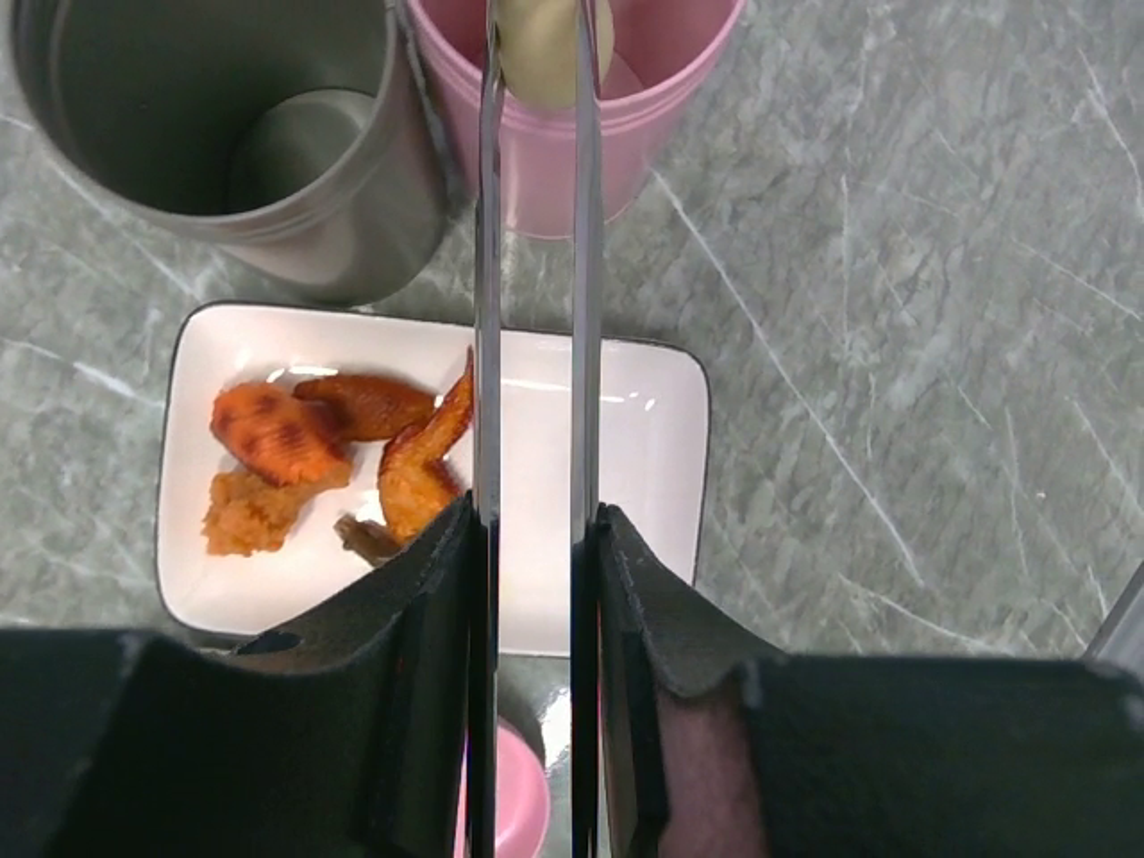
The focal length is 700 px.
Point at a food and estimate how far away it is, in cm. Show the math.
Pixel: (376, 406)
Opposite edges: (363, 376), (363, 440)
Size in pixels = 440 - 376 = 64 px
Physical size: about 3.0 cm
Depth = focal length * physical size / size in pixels = 700 * 3.0 / 64 = 32.8 cm
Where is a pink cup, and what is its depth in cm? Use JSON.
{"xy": [669, 40], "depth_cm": 28.4}
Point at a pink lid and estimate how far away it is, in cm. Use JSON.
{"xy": [522, 787], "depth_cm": 35.8}
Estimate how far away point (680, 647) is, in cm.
7.6
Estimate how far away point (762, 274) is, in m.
0.367
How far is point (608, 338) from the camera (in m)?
0.340
